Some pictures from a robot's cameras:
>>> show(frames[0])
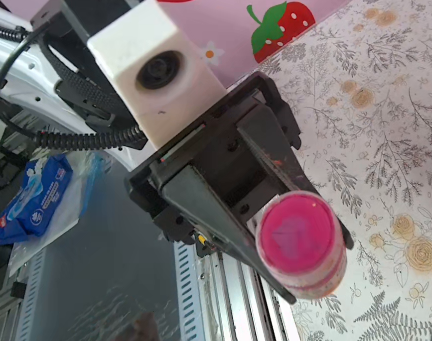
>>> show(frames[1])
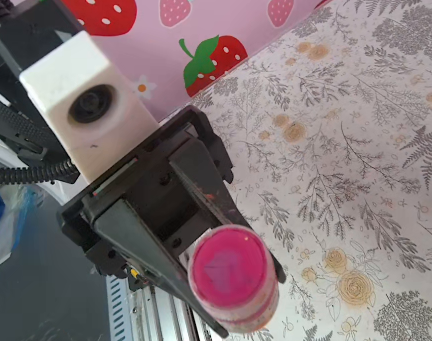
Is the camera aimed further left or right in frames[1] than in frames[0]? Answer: Right.
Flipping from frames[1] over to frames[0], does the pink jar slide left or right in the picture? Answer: Right.
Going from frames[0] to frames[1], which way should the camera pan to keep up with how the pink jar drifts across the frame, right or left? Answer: Left.
